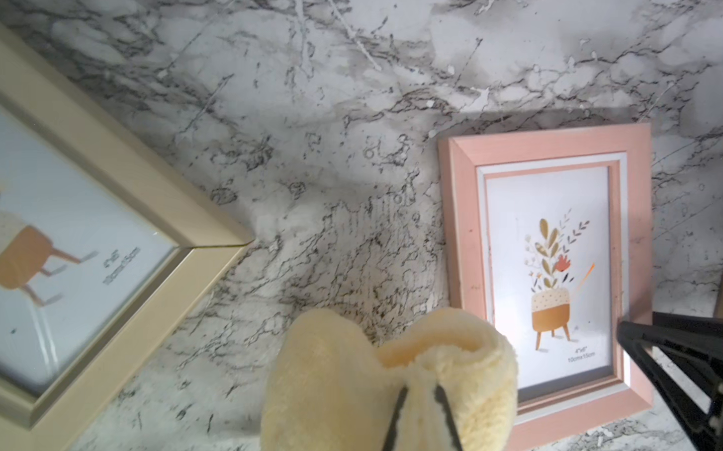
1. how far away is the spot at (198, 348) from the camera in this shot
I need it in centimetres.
20.6
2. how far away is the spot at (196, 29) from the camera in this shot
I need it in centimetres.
18.3
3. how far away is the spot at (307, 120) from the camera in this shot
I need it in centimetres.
19.3
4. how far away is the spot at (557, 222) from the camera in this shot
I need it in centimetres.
20.7
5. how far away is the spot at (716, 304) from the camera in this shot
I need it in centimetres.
23.5
